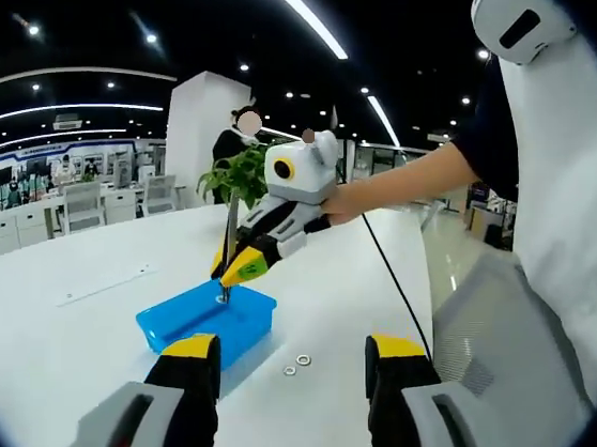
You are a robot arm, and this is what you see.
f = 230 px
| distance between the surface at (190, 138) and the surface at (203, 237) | 2856 mm |
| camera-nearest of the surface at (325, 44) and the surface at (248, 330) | the surface at (248, 330) |
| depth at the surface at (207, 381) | 65 mm |
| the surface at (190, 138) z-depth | 2909 mm |
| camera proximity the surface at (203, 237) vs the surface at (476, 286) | the surface at (476, 286) |
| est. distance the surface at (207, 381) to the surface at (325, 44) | 2949 mm |
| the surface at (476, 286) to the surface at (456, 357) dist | 130 mm |
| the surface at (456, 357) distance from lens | 231 mm |
